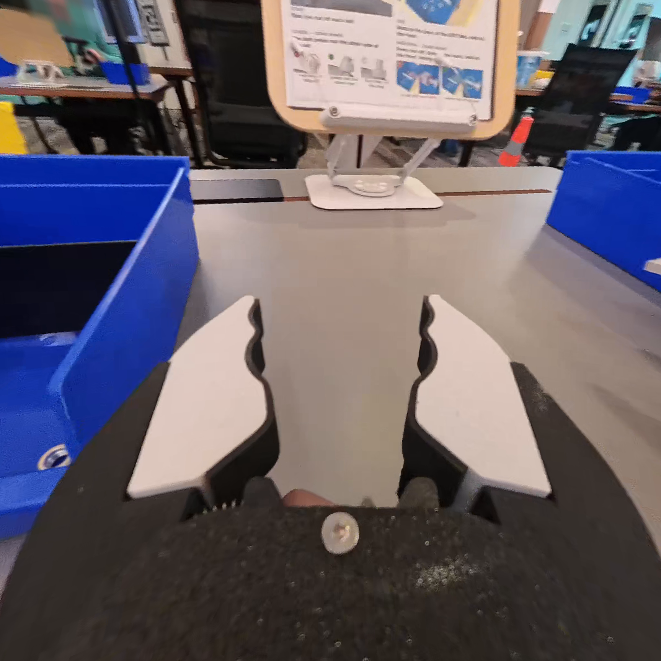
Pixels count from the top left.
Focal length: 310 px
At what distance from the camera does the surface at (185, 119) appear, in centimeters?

The depth is 212.0 centimeters.

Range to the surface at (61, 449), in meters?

It's about 0.189 meters away.

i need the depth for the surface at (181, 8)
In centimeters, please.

Estimated at 120.5 centimeters.

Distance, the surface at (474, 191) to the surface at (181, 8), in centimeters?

~146.9 centimeters

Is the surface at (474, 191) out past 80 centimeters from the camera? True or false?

False

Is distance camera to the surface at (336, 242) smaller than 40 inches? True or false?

True

